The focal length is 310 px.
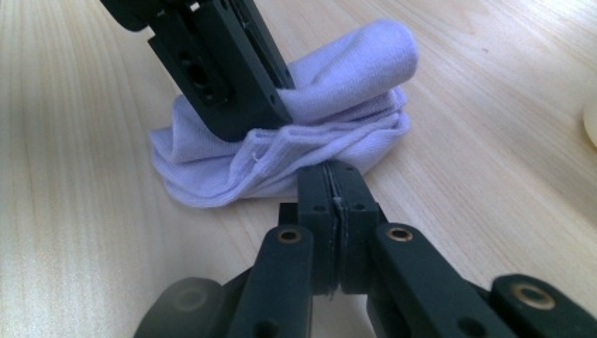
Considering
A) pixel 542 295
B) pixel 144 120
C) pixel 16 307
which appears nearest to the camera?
pixel 542 295

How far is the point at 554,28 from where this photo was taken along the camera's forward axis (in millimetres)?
164

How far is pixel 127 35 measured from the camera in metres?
0.175

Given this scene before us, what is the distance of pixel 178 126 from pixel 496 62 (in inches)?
6.03

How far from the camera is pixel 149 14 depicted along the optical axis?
69 millimetres

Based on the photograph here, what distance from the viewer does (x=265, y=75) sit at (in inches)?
3.44

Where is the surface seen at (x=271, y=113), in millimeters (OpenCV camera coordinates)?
(-8, -16, 88)

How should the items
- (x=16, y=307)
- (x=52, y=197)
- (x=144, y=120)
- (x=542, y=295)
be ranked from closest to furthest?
(x=542, y=295) → (x=16, y=307) → (x=52, y=197) → (x=144, y=120)

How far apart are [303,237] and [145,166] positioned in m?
0.093

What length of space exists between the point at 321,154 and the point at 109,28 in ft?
0.548

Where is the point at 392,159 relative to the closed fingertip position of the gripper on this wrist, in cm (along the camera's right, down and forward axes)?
(2.9, -1.0, 1.2)

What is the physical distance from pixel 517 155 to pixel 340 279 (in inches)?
3.92

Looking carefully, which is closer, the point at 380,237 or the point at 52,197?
the point at 380,237

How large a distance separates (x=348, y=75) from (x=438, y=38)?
0.103 metres

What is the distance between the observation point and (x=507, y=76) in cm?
14.7

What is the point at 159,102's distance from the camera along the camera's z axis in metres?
0.146

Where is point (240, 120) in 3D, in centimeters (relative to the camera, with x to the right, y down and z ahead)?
(-1.7, -1.4, 9.0)

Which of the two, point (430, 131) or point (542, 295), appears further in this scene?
point (430, 131)

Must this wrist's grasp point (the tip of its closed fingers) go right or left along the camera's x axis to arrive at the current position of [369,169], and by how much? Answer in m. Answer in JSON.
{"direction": "right", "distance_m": 0.019}

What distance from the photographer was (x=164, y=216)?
11.5 cm

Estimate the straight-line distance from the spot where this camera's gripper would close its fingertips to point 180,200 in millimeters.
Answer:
53

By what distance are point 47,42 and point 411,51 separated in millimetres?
200

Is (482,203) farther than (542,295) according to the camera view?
Yes

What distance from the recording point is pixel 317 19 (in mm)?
179

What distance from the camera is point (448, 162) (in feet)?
0.402

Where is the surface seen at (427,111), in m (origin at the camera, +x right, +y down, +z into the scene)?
(0.058, -0.025, 0.137)

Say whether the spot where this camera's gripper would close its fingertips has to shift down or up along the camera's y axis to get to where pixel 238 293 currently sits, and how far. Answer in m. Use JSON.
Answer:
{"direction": "down", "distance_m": 0.017}
